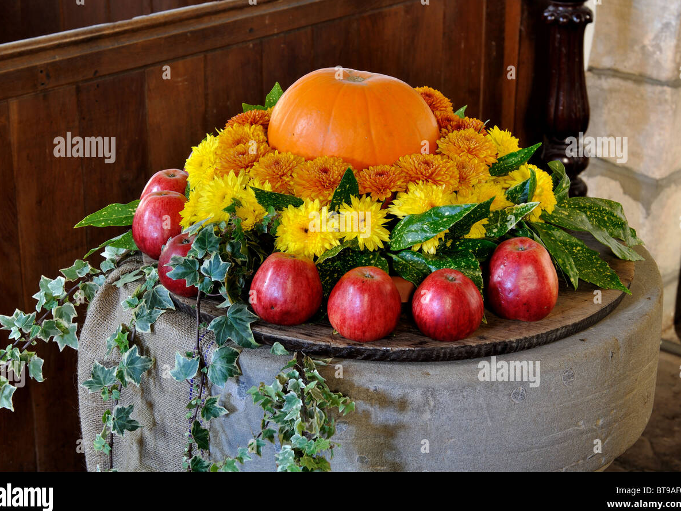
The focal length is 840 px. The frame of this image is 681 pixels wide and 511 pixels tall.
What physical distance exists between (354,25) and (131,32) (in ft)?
2.09

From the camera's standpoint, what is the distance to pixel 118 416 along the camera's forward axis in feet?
4.18

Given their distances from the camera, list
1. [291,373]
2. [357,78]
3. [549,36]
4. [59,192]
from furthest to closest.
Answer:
[549,36] → [59,192] → [357,78] → [291,373]

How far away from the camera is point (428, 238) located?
1.22m

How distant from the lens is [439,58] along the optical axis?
2.37 m

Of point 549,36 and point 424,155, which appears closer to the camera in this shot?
point 424,155

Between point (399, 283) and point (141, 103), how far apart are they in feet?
2.57

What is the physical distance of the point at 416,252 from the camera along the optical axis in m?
1.27

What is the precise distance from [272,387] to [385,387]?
153 mm

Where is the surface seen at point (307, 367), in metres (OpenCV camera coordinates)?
(-0.04, 0.15, 1.13)

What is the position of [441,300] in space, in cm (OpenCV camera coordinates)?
(14, 6, 115)

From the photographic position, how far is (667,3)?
2.24 m

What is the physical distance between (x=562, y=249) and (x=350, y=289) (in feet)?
1.31

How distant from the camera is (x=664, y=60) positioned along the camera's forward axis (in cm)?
229

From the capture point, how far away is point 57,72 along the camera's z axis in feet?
5.20

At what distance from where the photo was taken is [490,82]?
8.28 ft

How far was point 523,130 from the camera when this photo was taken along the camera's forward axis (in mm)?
2551

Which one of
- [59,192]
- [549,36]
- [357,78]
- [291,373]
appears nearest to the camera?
[291,373]

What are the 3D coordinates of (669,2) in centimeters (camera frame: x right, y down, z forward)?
(88, -67, 223)

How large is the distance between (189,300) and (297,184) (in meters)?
0.24

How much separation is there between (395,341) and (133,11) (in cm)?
186

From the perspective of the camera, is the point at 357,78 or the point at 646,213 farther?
the point at 646,213
